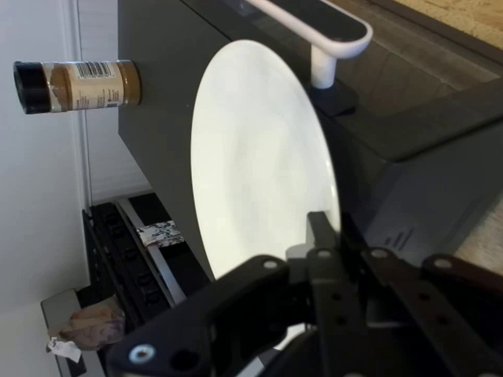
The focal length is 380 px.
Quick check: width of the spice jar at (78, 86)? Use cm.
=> I'd put it at 4.4 centimetres.
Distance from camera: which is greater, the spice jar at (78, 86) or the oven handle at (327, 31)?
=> the spice jar
